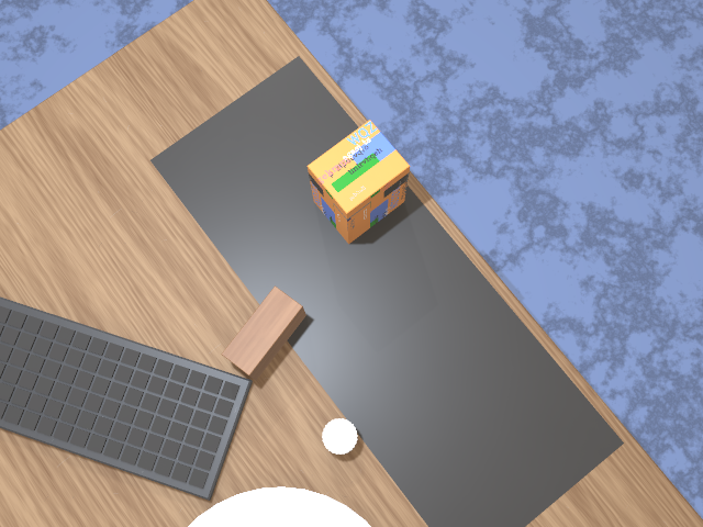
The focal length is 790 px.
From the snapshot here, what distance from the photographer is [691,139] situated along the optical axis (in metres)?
1.89

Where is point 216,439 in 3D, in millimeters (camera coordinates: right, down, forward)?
(-141, 184, 828)

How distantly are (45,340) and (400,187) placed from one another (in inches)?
16.38

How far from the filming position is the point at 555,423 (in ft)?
2.77

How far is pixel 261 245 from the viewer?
895 mm

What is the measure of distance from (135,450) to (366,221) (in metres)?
0.34

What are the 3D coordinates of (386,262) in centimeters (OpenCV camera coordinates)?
(3.9, -0.1, 88.8)

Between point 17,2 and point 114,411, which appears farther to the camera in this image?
point 17,2

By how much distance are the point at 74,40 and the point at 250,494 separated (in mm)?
1520

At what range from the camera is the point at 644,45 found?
1.95 meters

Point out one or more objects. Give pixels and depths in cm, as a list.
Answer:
- block (265, 333): 81.5 cm
- cap (339, 436): 81.5 cm
- box (359, 181): 78.9 cm

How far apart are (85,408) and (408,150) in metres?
1.21

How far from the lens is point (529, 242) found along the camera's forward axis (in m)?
1.83

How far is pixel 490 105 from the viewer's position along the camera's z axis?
1914 millimetres

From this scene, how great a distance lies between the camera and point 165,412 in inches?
32.88

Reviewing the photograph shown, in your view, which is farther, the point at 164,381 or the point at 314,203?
the point at 314,203

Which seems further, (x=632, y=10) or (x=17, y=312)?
(x=632, y=10)

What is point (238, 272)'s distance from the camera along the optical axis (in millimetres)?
887
